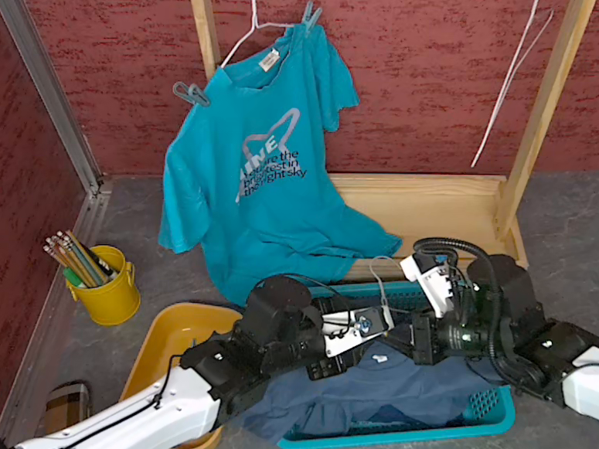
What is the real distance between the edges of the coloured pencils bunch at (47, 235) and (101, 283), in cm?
11.6
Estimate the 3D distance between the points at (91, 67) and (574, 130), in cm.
96.8
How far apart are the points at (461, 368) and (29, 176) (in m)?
0.83
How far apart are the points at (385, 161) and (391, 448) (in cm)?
61.3
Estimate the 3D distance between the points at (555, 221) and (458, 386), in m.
0.52
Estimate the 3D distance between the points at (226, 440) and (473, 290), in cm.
47.5
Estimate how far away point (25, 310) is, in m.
1.03
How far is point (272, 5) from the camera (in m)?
0.95
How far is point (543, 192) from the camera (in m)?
1.22
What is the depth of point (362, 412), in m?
0.83
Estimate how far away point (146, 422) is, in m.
0.51
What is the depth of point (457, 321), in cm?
70.0
